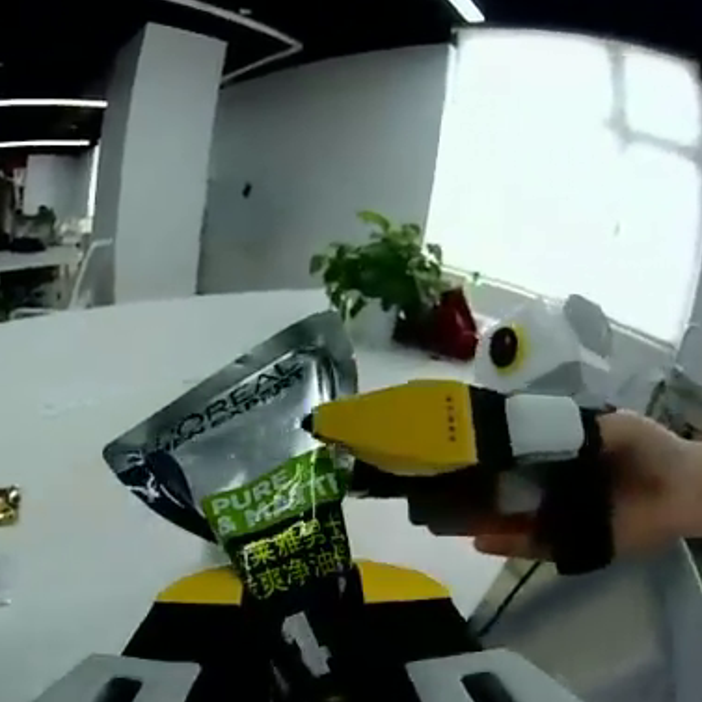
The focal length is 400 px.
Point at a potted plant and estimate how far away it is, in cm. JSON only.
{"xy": [386, 280], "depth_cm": 96.6}
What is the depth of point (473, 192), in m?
2.10
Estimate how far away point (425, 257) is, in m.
1.01
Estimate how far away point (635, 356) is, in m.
1.57
